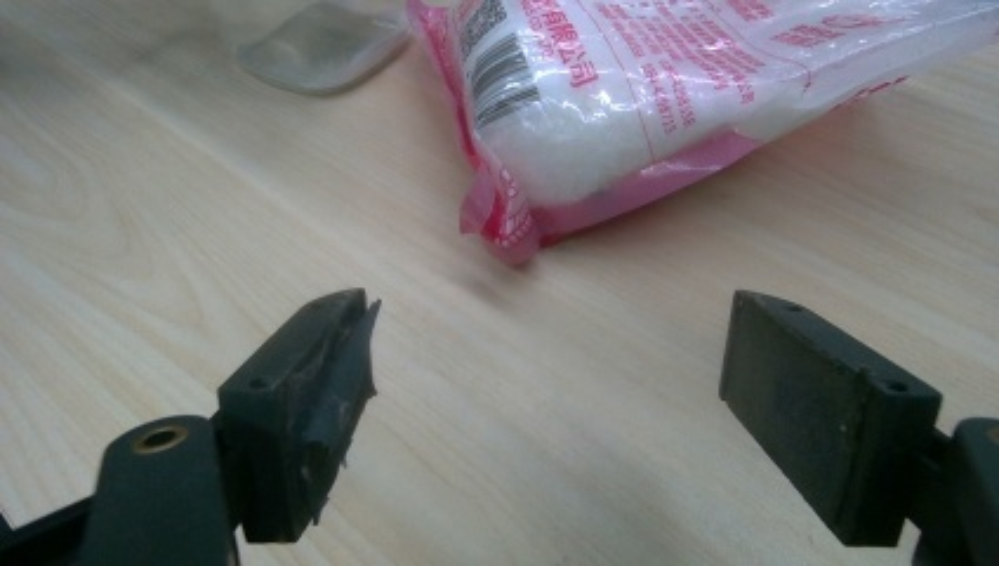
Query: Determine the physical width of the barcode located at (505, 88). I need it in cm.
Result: 1.9 centimetres wide.
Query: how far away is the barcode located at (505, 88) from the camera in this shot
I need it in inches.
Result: I'd say 5.9 inches.
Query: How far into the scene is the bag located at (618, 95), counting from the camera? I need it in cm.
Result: 14.2 centimetres, roughly.
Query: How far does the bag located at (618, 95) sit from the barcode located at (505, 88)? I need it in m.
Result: It comes to 0.032 metres.
